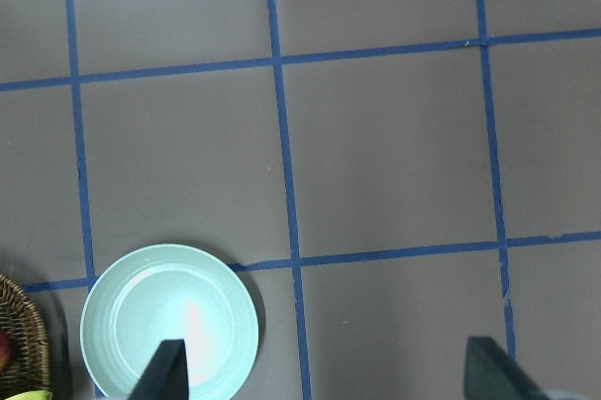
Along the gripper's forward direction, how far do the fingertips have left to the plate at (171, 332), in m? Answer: For the fingertips to be even with the plate at (171, 332), the arm must advance 0.344 m.
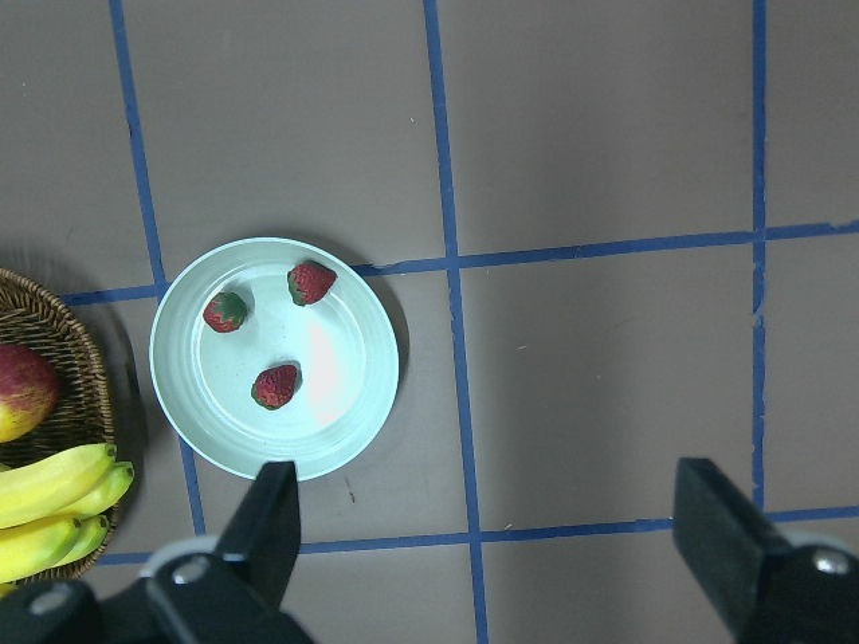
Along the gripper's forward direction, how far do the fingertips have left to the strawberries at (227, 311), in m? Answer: For the fingertips to be even with the strawberries at (227, 311), the arm must advance 0.317 m.
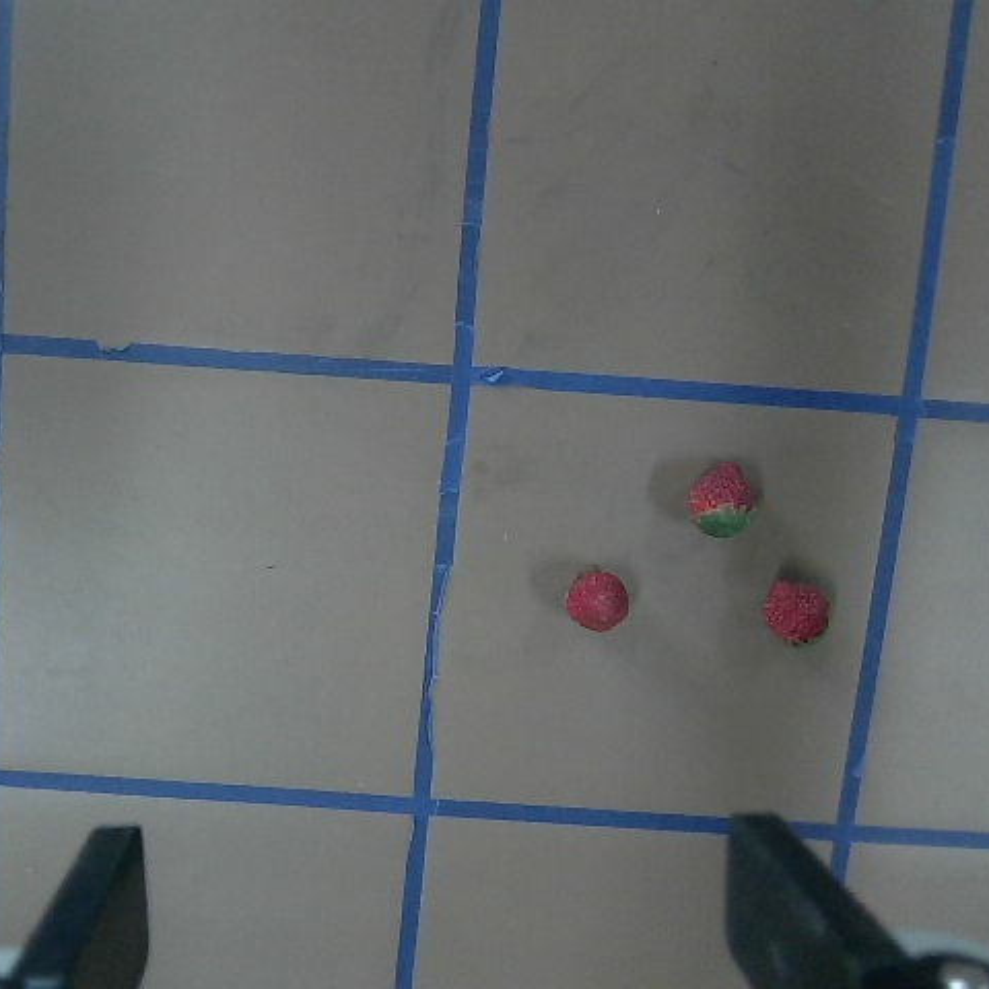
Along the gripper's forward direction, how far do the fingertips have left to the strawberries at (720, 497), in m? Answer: For the fingertips to be even with the strawberries at (720, 497), the arm must advance 0.326 m.
